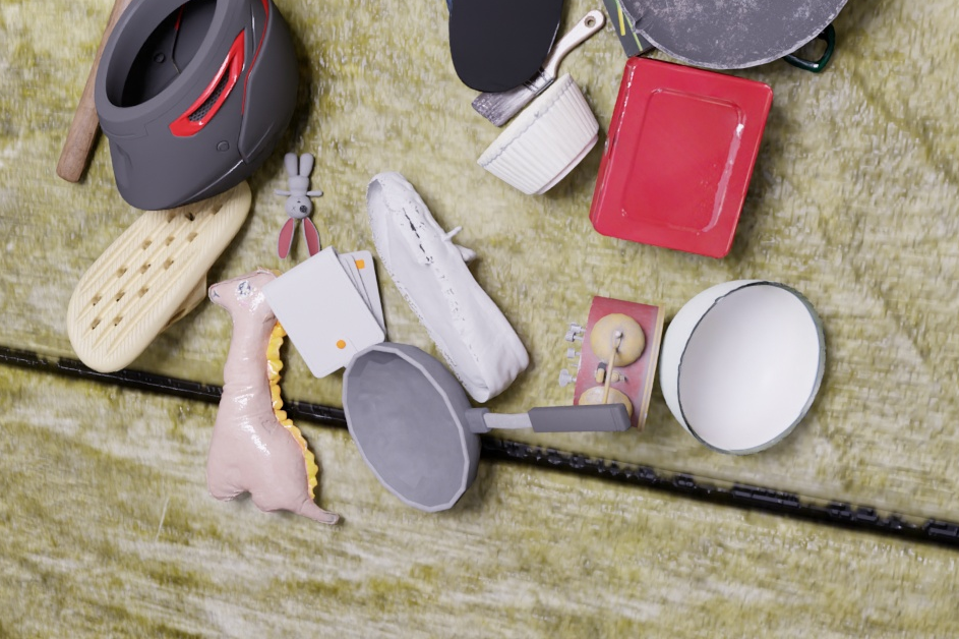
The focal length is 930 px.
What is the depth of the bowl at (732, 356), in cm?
81.9
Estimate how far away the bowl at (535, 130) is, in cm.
85.4
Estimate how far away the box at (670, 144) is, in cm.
81.3
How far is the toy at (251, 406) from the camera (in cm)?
101.2
